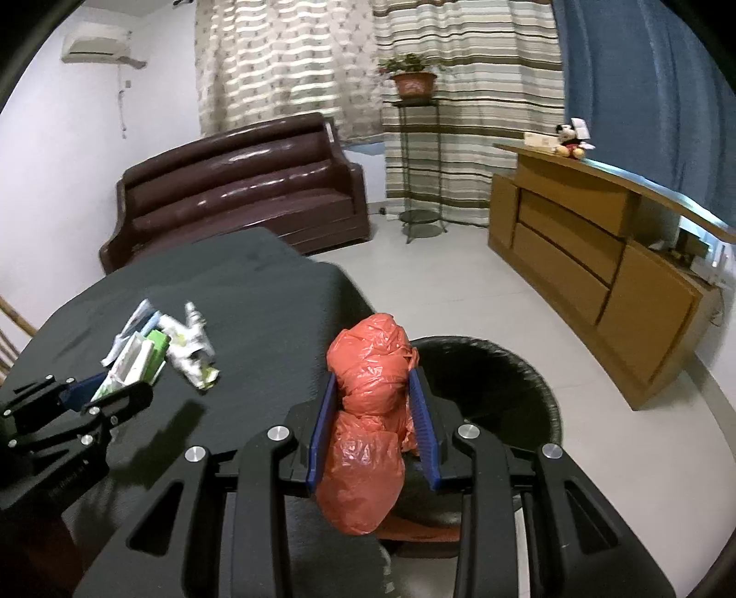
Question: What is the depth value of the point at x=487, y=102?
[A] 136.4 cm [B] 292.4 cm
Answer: [A] 136.4 cm

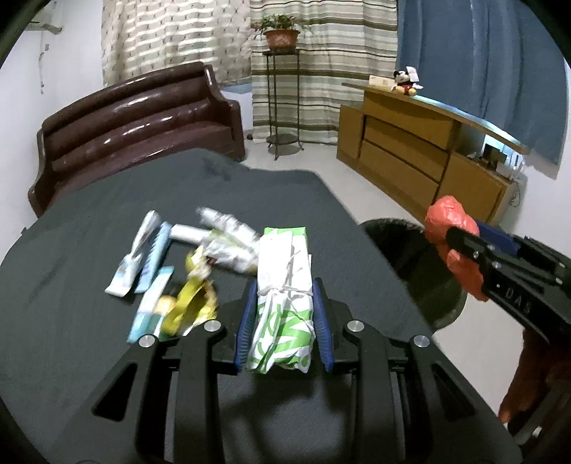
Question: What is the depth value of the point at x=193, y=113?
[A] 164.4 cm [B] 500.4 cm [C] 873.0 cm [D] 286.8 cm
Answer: [A] 164.4 cm

